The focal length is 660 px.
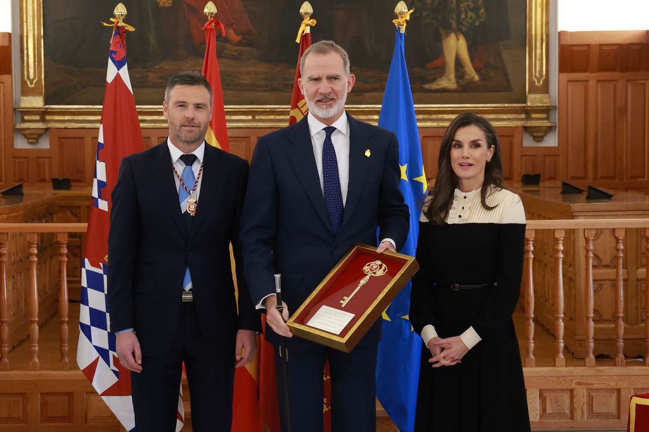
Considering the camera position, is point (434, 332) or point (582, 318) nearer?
point (434, 332)

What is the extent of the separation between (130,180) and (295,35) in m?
6.86

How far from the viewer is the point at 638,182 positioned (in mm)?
9000

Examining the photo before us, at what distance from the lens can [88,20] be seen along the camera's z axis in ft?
28.8

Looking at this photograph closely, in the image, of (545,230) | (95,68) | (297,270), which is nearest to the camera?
(297,270)

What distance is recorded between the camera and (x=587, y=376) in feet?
14.5

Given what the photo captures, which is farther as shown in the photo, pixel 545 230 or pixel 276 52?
pixel 276 52

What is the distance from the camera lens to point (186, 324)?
2.54 m

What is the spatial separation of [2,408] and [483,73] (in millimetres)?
7030

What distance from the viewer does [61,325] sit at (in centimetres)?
427

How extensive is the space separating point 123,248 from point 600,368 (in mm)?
3355

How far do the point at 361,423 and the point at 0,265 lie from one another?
3.26 m

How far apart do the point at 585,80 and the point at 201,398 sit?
7.98 m

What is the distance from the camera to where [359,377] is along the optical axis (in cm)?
241

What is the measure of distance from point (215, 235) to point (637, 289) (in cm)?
426

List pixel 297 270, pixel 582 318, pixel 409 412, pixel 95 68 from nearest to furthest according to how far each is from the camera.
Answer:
pixel 297 270
pixel 409 412
pixel 582 318
pixel 95 68

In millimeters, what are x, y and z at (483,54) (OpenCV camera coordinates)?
(2149, -2184, 8969)

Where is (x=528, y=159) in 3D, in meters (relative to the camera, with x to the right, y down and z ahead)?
(2.78, -0.77, 9.05)

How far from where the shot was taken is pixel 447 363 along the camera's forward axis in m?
2.49

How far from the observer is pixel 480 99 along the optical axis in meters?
8.97

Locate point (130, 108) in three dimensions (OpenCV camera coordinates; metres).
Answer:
(-1.13, -0.62, 3.84)

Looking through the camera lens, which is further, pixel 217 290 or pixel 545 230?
pixel 545 230

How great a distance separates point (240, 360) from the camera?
2646mm
